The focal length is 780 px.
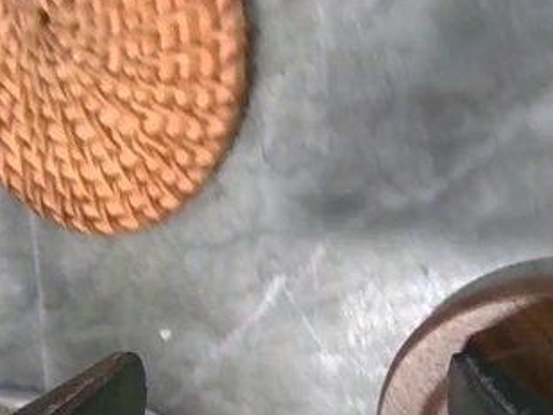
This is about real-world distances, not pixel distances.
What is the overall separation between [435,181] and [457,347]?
1.32 inches

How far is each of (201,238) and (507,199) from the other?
7.7 cm

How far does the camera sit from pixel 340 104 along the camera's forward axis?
0.15 meters

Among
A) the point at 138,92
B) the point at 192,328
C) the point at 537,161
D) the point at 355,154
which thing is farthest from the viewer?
the point at 192,328

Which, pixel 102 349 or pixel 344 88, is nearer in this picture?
pixel 344 88

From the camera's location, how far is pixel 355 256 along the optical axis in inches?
6.43

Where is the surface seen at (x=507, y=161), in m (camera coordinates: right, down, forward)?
(0.041, -0.008, 0.137)

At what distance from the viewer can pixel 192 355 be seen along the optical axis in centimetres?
20.3

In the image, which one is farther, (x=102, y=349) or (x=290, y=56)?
(x=102, y=349)

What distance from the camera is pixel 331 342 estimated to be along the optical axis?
17.5 cm

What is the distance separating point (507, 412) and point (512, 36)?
6.3 centimetres

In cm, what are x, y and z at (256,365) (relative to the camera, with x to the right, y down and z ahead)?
(-0.5, 3.9, 19.1)

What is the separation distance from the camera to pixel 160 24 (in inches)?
6.53

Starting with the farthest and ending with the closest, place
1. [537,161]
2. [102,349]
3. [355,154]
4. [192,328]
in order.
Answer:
[102,349], [192,328], [355,154], [537,161]

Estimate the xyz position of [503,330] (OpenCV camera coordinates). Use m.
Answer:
(0.043, 0.023, 0.143)

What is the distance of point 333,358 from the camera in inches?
6.94

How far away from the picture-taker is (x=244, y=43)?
0.520 feet

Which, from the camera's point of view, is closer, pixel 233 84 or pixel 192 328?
pixel 233 84

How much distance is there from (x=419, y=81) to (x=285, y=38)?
30 mm

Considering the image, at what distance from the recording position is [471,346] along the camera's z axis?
0.15m

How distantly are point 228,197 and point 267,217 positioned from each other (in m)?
0.01

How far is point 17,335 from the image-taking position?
24.9 cm
